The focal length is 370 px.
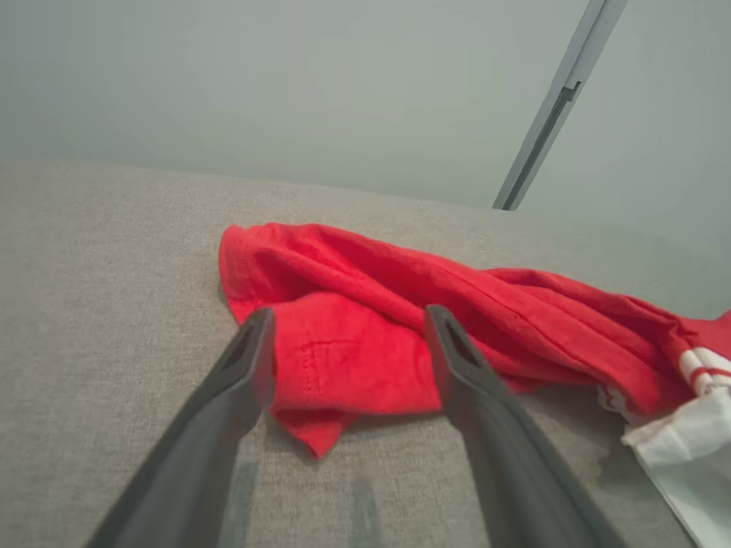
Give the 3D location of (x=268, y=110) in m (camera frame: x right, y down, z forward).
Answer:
(-0.149, -0.250, 0.566)

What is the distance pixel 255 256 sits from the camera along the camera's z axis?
0.200 metres

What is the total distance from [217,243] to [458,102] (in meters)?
0.540

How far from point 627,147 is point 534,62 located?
33.5cm

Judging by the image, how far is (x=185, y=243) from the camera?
244 millimetres

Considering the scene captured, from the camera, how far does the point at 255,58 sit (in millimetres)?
514

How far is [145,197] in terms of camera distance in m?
0.280

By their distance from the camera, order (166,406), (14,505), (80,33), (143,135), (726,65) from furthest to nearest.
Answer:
(726,65) → (143,135) → (80,33) → (166,406) → (14,505)

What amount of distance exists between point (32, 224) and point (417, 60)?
54.7 cm

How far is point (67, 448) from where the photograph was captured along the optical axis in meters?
0.136

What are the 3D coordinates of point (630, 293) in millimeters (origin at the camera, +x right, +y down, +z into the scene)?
(246, 18, 353)

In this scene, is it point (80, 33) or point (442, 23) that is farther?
point (442, 23)

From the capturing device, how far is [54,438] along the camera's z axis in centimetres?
13.7

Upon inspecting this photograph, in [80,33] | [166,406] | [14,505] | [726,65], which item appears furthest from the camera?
[726,65]

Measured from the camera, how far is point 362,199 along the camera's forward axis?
1.221 feet

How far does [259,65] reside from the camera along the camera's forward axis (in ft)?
1.714

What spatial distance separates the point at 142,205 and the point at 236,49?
0.347 metres

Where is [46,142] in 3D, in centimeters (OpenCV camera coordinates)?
(-46.9, -19.3, 52.3)

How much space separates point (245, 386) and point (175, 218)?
22.8 cm

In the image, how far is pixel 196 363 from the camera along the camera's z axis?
17.6 cm

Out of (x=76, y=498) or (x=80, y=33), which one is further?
(x=80, y=33)

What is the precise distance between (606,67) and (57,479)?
0.909 meters

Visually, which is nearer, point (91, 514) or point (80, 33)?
point (91, 514)
